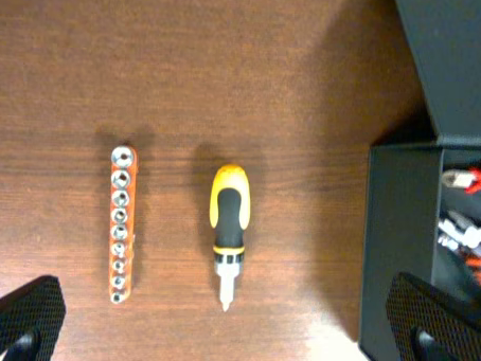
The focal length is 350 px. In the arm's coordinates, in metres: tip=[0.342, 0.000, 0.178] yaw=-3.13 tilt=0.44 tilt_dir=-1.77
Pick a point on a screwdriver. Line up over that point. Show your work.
Screwdriver: at (230, 195)
Going straight down, the gripper lands at: (203, 206)
Gap right in the image ~ 0.018 m
Gap up in the image ~ 0.013 m
Image right, in the arm's axes = (cos(yaw), sin(yaw)) = (cos(-3.13), sin(-3.13)) = (-1.000, -0.012)
Image up, in the arm's axes = (-sin(yaw), cos(yaw)) = (0.012, -1.000)
Move = gap right * image right + gap up * image up = 0.018 * (-1.000, -0.012) + 0.013 * (0.012, -1.000) = (-0.018, -0.013) m
New position = tip + move = (0.342, 0.000) + (-0.018, -0.013) = (0.324, -0.013) m
Length of the move = sqrt((-0.018)**2 + (-0.013)**2) = 0.022 m
Lined up already (within 0.02 m)? 0.022 >= 0.02, so no
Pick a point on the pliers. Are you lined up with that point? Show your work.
Pliers: at (470, 179)
Going straight down, the gripper lands at: (203, 206)
Gap right in the image ~ 0.233 m
Gap up in the image ~ 0.024 m
Image right, in the arm's axes = (cos(yaw), sin(yaw)) = (cos(-3.13), sin(-3.13)) = (-1.000, -0.012)
Image up, in the arm's axes = (-sin(yaw), cos(yaw)) = (0.012, -1.000)
Move = gap right * image right + gap up * image up = 0.233 * (-1.000, -0.012) + 0.024 * (0.012, -1.000) = (-0.233, -0.027) m
New position = tip + move = (0.342, 0.000) + (-0.233, -0.027) = (0.109, -0.027) m
Length of the move = sqrt((-0.233)**2 + (-0.027)**2) = 0.235 m
Lined up (within 0.02 m)? 0.235 >= 0.02, so no
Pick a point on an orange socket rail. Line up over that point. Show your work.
Orange socket rail: at (124, 155)
Going straight down, the gripper lands at: (203, 206)
Gap right in the image ~ -0.061 m
Gap up in the image ~ 0.042 m
Image right, in the arm's axes = (cos(yaw), sin(yaw)) = (cos(-3.13), sin(-3.13)) = (-1.000, -0.012)
Image up, in the arm's axes = (-sin(yaw), cos(yaw)) = (0.012, -1.000)
Move = gap right * image right + gap up * image up = -0.061 * (-1.000, -0.012) + 0.042 * (0.012, -1.000) = (0.062, -0.041) m
New position = tip + move = (0.342, 0.000) + (0.062, -0.041) = (0.404, -0.041) m
Length of the move = sqrt(0.062**2 + (-0.041)**2) = 0.074 m
Lined up already (within 0.02 m)? 0.074 >= 0.02, so no
